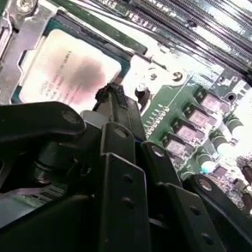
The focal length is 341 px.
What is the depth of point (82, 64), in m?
0.163
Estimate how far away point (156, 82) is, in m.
0.172
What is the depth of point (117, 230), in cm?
7.4
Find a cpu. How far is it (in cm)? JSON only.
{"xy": [63, 74], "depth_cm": 16.6}
